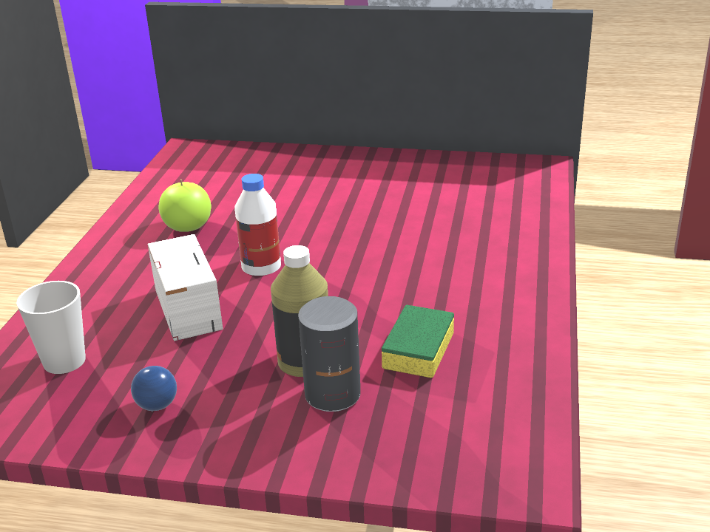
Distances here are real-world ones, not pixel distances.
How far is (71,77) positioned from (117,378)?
3.136 m

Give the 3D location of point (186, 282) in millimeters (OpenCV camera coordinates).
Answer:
(-214, 21, 1171)

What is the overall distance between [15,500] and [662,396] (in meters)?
1.379

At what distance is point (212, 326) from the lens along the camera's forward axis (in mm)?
1207

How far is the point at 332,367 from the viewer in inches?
40.44

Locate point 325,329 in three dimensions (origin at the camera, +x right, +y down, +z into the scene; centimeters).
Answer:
(-3.2, 7.0, 100.1)

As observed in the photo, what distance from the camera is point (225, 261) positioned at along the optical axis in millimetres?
1365

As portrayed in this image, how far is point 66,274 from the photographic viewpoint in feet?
4.429

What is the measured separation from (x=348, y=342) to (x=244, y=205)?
13.49 inches

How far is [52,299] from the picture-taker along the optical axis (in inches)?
45.48

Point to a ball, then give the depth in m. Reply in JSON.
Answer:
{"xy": [154, 388], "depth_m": 1.047}

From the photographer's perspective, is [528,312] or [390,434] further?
[528,312]

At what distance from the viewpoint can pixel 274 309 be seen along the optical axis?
43.09 inches

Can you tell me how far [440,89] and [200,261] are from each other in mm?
616

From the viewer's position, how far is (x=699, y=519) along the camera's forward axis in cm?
172.5

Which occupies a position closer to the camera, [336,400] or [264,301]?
[336,400]

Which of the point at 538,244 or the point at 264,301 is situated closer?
the point at 264,301

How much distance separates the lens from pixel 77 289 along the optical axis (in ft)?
3.706

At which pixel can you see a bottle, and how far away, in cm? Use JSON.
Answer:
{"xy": [257, 227], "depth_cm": 128.7}
